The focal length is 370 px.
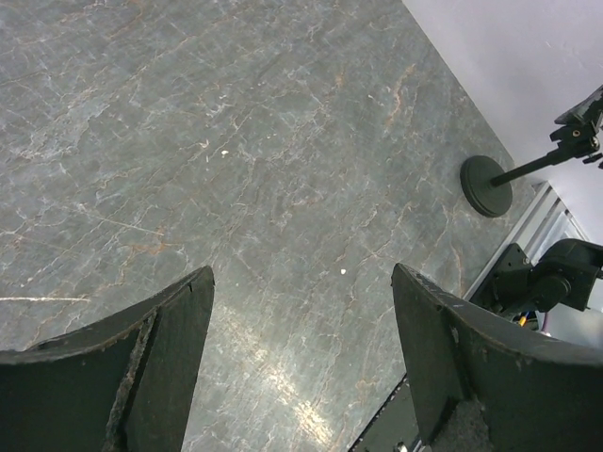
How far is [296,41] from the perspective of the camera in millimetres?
537

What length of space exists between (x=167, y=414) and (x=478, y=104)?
0.768 meters

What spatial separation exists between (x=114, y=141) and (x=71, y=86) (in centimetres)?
7.2

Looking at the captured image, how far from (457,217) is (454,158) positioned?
11.0cm

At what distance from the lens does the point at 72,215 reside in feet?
1.129

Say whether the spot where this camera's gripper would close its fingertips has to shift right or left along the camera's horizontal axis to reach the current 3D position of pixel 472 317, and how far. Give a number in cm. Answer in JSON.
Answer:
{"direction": "right", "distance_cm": 4.2}

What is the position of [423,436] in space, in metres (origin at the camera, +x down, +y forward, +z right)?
(0.063, 0.110, 0.035)

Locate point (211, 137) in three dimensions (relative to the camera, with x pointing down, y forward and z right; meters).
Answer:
(-0.106, 0.432, -0.112)

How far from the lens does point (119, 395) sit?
0.075 meters

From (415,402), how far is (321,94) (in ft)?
1.576

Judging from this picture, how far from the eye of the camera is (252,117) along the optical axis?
46.6cm

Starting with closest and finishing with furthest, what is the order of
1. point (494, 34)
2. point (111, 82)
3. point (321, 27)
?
point (111, 82) < point (321, 27) < point (494, 34)

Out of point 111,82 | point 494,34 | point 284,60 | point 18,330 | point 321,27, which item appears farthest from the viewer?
point 494,34

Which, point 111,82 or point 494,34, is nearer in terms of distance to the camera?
point 111,82

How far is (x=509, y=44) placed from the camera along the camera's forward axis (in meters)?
0.653

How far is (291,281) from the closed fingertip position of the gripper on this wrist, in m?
0.281

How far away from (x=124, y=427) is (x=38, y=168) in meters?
0.355

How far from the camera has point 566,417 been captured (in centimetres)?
5.4

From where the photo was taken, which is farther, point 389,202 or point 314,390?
point 389,202

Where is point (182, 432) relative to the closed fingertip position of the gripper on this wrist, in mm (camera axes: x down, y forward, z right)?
(44, -37, -37)

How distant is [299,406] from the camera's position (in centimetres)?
38.9

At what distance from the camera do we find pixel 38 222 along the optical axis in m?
0.330

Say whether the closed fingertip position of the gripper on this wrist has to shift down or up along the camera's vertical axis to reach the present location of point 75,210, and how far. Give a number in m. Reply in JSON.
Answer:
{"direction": "up", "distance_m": 0.035}

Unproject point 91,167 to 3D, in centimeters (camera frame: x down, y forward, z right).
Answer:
(-6.0, 36.4, -21.4)

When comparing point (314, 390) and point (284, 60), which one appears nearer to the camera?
point (314, 390)

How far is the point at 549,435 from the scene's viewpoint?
5.8 centimetres

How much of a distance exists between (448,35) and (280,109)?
432 millimetres
